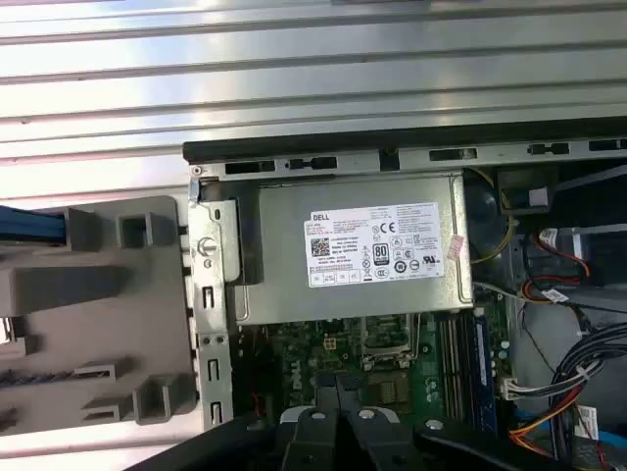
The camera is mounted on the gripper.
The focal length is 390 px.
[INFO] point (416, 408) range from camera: 35.7 centimetres
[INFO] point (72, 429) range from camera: 36.5 centimetres
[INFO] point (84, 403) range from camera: 36.0 centimetres
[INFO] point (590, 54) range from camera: 39.0 centimetres
